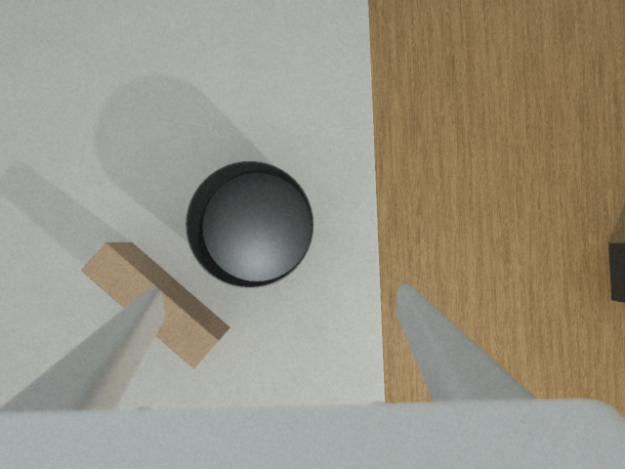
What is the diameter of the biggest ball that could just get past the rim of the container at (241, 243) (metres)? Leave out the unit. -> 0.127
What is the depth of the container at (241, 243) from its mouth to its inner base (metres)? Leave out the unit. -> 0.063
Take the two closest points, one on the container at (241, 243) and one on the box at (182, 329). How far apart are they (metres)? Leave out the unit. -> 0.045
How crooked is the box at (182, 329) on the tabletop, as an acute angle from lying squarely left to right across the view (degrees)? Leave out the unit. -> 41
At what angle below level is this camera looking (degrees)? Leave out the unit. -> 89
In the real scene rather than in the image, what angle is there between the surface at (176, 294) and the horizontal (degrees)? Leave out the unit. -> 90
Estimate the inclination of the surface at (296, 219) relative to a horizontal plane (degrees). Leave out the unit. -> 0
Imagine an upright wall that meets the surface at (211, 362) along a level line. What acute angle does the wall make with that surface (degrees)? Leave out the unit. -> 90
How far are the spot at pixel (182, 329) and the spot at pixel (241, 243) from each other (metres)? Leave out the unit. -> 0.118
